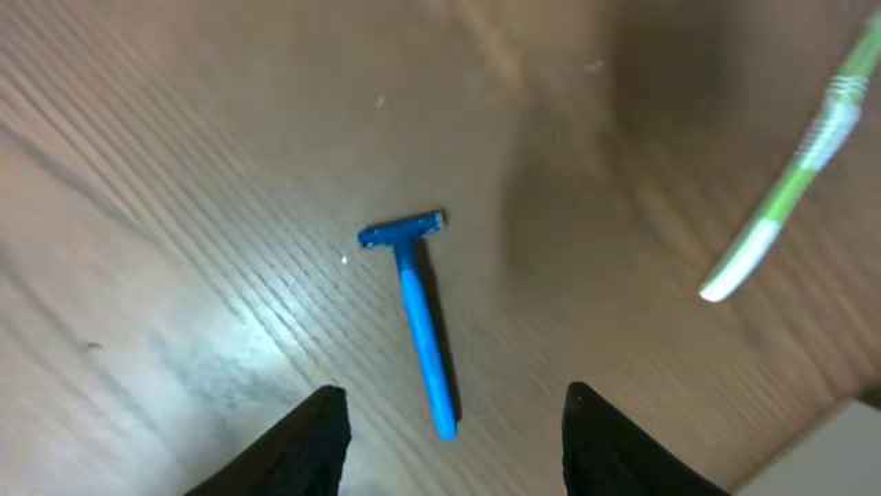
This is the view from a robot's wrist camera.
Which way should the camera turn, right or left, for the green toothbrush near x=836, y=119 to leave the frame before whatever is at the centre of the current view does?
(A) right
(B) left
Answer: (B) left
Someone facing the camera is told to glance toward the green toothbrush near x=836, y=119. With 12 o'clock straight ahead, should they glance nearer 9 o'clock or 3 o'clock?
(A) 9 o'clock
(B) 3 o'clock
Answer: (A) 9 o'clock
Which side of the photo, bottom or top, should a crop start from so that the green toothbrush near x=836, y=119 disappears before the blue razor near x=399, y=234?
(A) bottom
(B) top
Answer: (B) top
